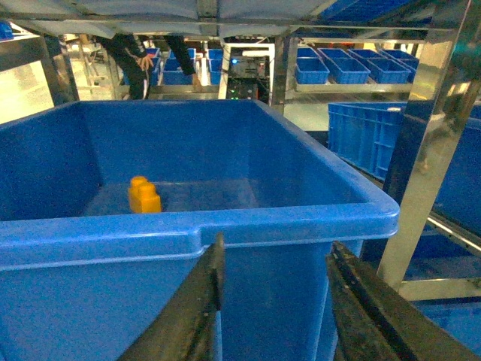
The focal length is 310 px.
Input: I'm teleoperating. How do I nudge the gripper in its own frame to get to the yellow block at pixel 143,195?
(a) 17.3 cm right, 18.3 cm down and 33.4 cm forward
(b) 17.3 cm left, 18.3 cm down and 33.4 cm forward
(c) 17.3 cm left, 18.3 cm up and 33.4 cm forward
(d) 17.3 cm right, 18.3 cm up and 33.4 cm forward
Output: b
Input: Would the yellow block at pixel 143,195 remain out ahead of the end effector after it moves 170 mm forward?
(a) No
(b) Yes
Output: b
